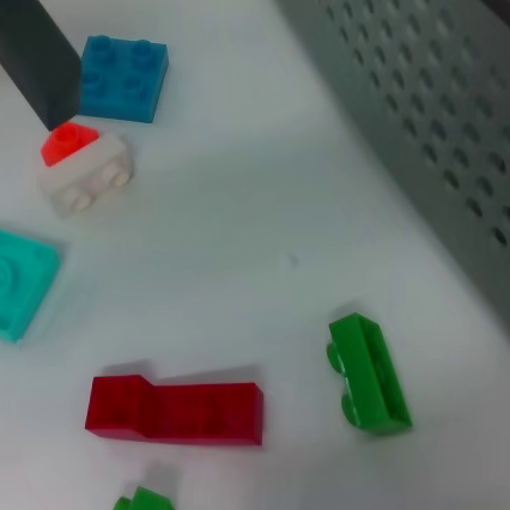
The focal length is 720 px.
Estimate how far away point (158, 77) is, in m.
0.268
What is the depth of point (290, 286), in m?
0.232
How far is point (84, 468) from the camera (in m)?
0.208
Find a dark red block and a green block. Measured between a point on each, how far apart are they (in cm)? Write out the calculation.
Dark red block: at (174, 411), depth: about 20.6 cm
Green block: at (370, 374), depth: about 20.1 cm
Offset across the image: about 5.5 cm
Depth offset = 20.6 - 20.1 = 0.5 cm
Straight-line distance = sqrt(offset across the image^2 + depth offset^2) = sqrt(5.5^2 + 0.5^2) = 5.5 cm
